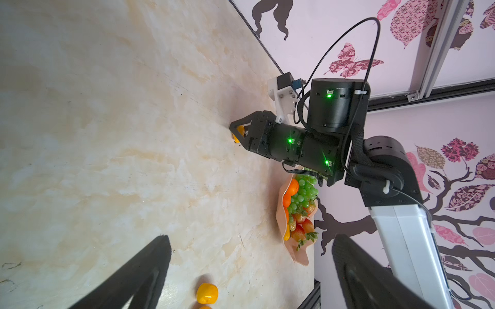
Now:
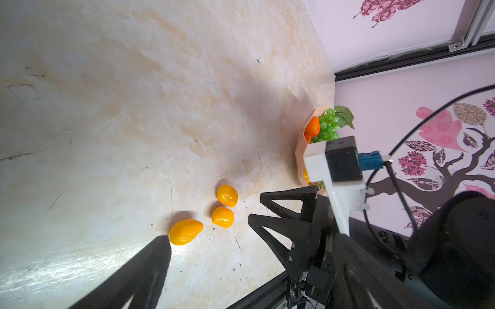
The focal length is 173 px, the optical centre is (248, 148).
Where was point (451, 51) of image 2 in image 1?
[409, 100]
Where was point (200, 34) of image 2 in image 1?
[177, 146]
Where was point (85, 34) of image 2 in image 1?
[63, 203]
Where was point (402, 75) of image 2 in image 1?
[372, 118]
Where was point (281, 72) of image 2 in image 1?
hidden
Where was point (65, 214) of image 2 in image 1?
out of view
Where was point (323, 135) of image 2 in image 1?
[302, 191]
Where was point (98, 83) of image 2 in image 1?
[75, 243]
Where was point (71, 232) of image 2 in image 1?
out of view
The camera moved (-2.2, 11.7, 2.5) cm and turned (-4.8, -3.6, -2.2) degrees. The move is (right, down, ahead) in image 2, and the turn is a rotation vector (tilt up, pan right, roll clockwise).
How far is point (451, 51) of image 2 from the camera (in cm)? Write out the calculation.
Match in image 1: (409, 100)
Lens distortion: small, but non-square pixels can throw off triangulation
Depth ~ 64.0 cm
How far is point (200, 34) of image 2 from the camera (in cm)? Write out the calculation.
Match in image 1: (177, 146)
Lens distortion: small, but non-square pixels can throw off triangulation
Depth ~ 23.4 cm
